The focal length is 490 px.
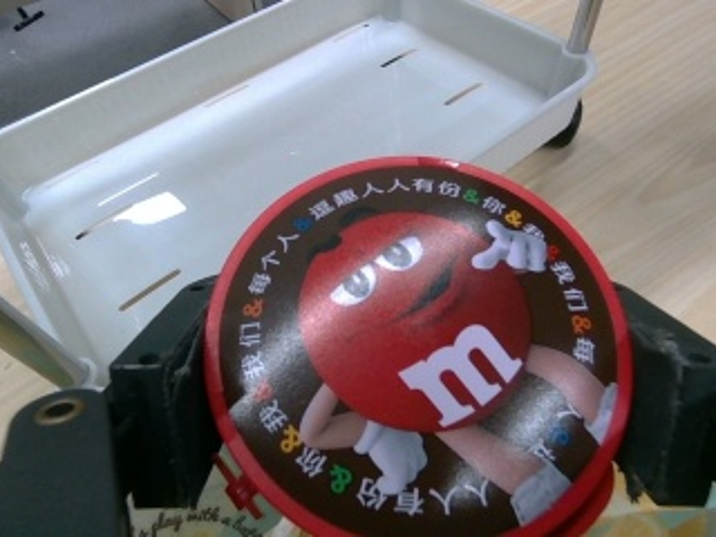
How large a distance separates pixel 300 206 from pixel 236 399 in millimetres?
34

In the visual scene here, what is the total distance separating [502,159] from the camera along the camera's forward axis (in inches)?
10.33

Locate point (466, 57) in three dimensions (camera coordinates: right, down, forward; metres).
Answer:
(0.079, -0.155, 0.354)

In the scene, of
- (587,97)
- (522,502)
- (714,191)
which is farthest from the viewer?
(587,97)

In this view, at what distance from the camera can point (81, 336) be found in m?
0.236

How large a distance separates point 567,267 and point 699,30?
462mm

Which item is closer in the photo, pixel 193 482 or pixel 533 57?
pixel 193 482

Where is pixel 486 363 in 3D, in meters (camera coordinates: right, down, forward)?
(0.019, 0.014, 0.073)

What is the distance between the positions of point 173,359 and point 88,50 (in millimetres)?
2149

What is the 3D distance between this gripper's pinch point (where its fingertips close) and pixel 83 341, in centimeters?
18.8

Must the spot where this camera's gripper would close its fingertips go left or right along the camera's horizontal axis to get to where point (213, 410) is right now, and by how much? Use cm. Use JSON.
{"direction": "left", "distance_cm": 3.2}

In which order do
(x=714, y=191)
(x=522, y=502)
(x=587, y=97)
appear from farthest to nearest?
(x=587, y=97) > (x=714, y=191) > (x=522, y=502)

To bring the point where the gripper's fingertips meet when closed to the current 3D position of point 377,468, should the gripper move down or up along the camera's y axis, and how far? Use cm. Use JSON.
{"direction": "down", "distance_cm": 2.0}

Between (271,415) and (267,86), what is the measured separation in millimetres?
333

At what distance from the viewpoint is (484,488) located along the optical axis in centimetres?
6.6

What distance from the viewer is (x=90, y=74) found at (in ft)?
5.562

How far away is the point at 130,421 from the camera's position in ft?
0.224

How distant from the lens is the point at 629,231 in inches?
11.44

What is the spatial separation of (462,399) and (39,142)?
0.324 meters

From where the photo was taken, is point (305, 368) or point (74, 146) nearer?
point (305, 368)

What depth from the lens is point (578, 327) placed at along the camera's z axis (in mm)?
75

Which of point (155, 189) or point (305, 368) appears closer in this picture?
point (305, 368)

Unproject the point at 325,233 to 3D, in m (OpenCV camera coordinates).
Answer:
(-0.006, -0.006, 0.083)

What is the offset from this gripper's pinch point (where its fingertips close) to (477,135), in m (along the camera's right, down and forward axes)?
(0.065, -0.092, 0.194)

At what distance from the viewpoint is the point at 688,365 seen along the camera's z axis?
0.066 metres

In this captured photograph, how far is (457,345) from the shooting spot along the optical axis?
0.074 metres
